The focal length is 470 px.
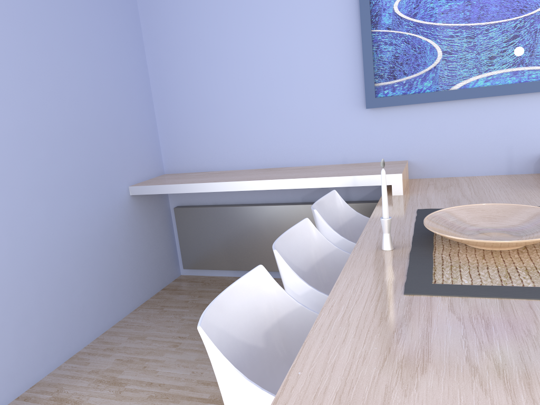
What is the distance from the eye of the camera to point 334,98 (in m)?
3.06

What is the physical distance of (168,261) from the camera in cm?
366

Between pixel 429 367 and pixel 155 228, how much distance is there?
2.77 m

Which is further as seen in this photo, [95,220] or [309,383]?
[95,220]

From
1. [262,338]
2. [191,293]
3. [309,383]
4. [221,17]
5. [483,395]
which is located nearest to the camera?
[483,395]

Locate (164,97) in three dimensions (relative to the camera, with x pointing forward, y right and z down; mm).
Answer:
(3487, -788, -784)

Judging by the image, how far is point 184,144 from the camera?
3522 mm

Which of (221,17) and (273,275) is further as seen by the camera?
(273,275)

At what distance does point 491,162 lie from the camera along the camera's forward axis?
2836 millimetres

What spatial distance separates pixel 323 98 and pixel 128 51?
1.40 m

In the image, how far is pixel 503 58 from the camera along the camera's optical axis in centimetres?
262

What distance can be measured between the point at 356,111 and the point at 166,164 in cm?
151

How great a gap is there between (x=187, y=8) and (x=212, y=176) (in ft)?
3.88

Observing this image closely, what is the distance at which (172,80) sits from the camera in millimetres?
3430

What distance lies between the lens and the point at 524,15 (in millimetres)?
2542

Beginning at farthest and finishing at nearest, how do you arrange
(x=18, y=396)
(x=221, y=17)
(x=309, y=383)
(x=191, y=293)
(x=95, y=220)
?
(x=191, y=293), (x=221, y=17), (x=95, y=220), (x=18, y=396), (x=309, y=383)

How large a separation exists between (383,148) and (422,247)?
4.58 ft

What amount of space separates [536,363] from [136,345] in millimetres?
2272

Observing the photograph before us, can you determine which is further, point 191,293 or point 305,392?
point 191,293

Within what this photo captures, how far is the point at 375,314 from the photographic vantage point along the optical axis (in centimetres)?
128

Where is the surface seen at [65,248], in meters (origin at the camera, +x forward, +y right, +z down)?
(2.68, -1.17, 0.26)

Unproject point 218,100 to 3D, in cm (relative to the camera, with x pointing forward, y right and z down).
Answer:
(335, -37, -73)

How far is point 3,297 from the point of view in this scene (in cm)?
230
